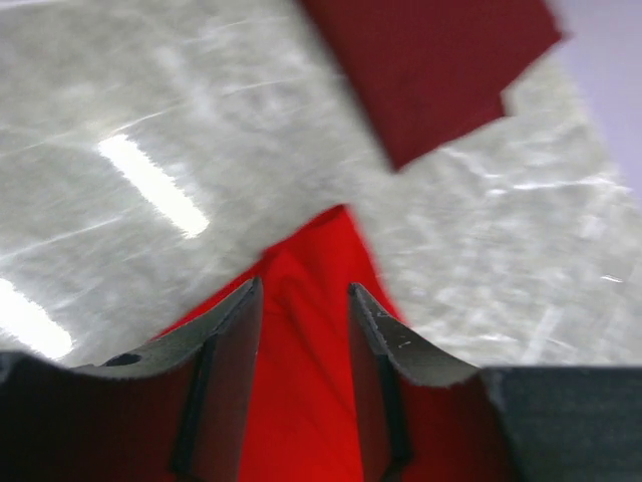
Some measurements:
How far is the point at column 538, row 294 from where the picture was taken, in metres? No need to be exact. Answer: 0.38 metres
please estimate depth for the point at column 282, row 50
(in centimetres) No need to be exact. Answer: 27 centimetres
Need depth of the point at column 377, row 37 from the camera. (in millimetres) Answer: 269 millimetres
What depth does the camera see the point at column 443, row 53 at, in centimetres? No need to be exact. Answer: 29 centimetres
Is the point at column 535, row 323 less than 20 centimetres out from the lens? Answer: No
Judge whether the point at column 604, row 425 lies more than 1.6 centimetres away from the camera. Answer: Yes
